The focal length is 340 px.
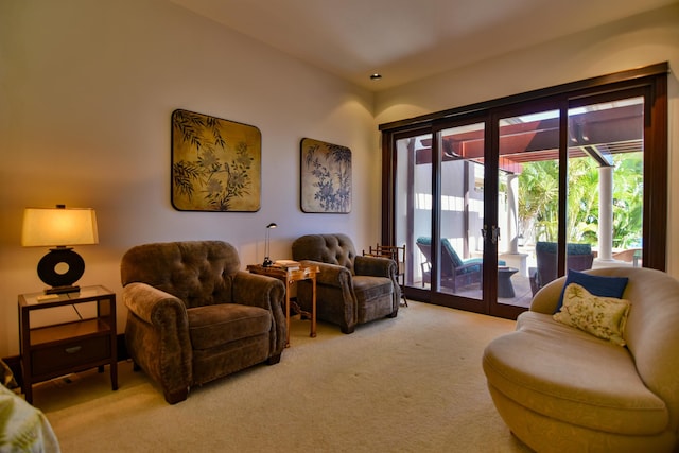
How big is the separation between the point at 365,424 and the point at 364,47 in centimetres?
363

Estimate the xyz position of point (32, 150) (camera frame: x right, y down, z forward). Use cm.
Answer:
(-214, -53, 237)

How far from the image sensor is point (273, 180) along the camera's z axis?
12.6 feet

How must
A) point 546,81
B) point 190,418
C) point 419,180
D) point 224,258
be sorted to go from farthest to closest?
point 419,180 → point 546,81 → point 224,258 → point 190,418

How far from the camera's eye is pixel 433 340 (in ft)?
10.6

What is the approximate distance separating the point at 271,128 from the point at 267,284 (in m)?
1.93

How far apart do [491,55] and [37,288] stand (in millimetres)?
4845

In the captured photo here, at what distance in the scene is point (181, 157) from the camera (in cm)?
307

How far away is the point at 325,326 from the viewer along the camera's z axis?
3693 mm

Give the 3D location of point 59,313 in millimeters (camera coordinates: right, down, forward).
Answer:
(-2071, 644, 2523)

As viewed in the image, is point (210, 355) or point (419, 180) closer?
point (210, 355)

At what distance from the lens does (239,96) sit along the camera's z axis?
139 inches

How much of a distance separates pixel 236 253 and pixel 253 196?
0.76 metres

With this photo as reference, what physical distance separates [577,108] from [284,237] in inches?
134

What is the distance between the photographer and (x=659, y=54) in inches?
119

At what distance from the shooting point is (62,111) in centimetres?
248

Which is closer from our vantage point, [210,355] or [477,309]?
[210,355]

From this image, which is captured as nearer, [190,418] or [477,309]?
[190,418]

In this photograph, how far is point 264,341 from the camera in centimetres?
257

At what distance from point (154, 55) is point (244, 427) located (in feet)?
9.72

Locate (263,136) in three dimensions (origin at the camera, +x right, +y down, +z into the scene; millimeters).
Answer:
(-834, -992, 3746)

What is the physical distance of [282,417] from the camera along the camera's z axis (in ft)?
6.55

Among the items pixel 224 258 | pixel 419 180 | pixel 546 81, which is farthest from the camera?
pixel 419 180
